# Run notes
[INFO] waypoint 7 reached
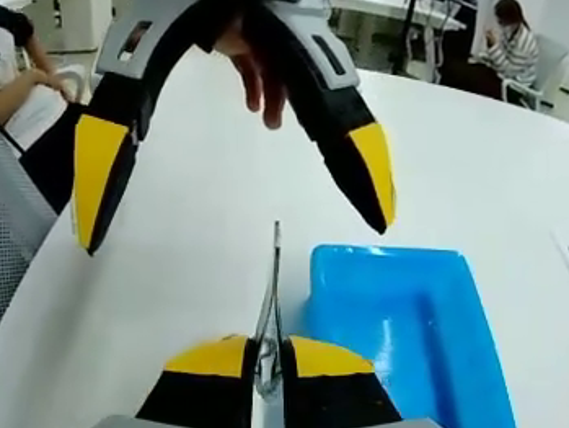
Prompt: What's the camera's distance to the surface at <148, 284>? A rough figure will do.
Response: Roughly 25 centimeters

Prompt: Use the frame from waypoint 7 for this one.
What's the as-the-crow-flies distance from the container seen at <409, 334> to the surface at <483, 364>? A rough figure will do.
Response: Roughly 7 centimeters

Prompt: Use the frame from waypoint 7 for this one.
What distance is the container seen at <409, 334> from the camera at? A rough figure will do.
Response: Roughly 25 centimeters

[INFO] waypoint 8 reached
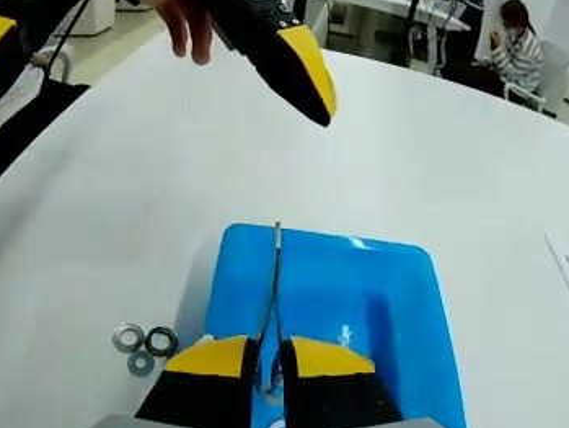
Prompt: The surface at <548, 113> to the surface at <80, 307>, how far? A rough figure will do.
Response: Roughly 394 centimeters

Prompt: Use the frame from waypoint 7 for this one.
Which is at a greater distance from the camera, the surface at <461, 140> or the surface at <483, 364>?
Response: The surface at <461, 140>

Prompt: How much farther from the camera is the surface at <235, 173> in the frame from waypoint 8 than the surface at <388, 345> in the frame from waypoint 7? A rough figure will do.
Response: 7 centimeters

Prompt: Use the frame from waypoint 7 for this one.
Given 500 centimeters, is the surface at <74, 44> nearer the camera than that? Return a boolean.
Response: True

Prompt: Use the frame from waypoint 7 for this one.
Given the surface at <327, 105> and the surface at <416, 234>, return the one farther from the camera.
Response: The surface at <416, 234>

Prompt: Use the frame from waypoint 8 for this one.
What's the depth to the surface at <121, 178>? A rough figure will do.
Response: Roughly 27 centimeters

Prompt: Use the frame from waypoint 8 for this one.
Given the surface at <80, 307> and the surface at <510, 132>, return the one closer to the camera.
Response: The surface at <80, 307>

